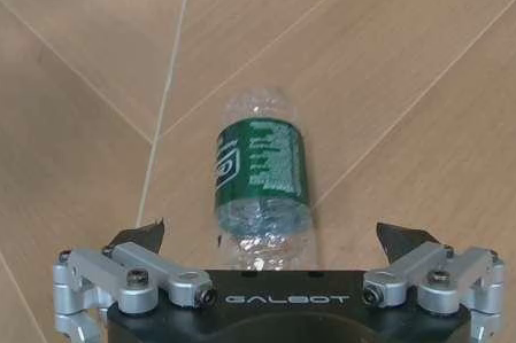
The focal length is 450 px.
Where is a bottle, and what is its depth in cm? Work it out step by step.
Position in the image: (261, 191)
Opposite edges: (216, 186), (305, 176)
Span in the image = sqrt((305 - 216)**2 + (186 - 176)**2) = 90 px
True span ~ 5.5 cm
Distance = focal length * true span / span in the image = 450 * 5.5 / 90 = 27.5 cm
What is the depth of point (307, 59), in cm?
39.3
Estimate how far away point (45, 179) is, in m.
0.385
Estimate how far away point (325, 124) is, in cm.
34.7
